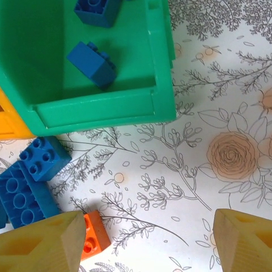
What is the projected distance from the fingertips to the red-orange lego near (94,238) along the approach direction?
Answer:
53 mm ahead.
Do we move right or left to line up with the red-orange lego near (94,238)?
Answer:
My answer: left.
